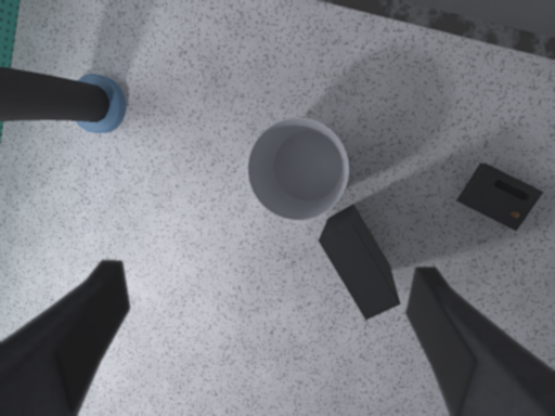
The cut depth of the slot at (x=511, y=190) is 9 millimeters.
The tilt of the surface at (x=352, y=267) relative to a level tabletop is 0°.
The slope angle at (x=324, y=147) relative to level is 0°.
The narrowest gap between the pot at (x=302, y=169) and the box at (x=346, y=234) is 18 millimeters.
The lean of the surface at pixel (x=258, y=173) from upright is 5°.
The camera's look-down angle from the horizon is 75°.
